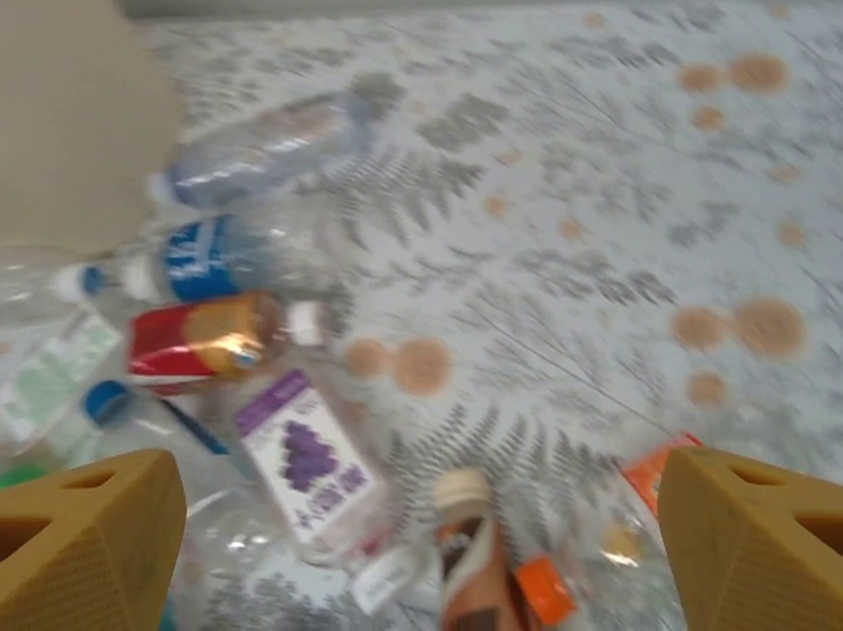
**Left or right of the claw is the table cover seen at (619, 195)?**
My answer: right.

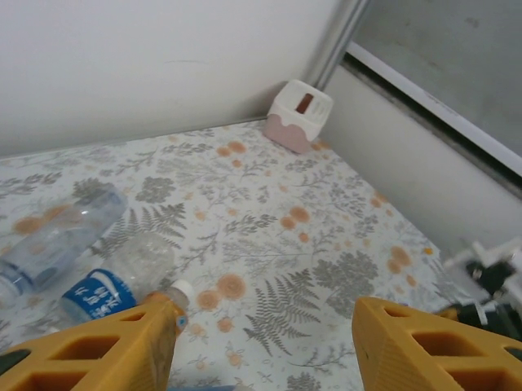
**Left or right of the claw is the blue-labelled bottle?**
My answer: left.

